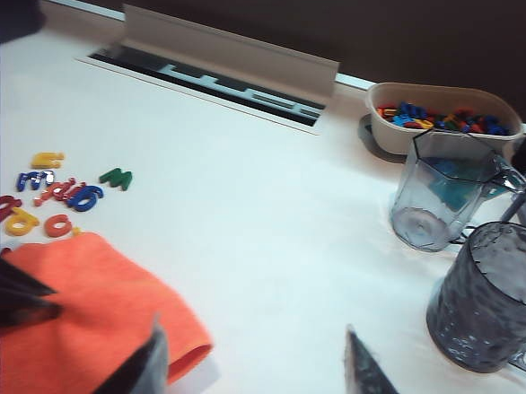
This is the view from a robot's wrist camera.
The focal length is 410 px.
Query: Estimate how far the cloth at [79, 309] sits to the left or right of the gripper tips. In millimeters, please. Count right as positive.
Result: -122
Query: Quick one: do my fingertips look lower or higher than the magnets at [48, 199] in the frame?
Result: lower
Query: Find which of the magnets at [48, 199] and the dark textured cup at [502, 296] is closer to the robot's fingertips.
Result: dark textured cup
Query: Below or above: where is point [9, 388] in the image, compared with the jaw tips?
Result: below
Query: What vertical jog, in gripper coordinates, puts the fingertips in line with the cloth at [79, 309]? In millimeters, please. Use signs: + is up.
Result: -116
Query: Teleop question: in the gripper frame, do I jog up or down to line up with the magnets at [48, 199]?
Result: down
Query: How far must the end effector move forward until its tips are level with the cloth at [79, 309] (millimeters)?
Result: 105
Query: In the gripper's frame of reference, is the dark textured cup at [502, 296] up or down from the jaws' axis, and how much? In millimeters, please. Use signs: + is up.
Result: -125
